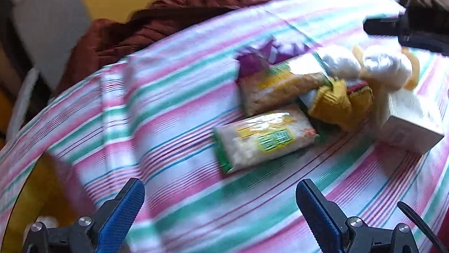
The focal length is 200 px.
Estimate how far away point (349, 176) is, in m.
0.165
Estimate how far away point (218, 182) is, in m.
0.187
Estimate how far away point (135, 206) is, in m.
0.098
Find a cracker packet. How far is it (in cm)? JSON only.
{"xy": [246, 142], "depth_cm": 18.4}
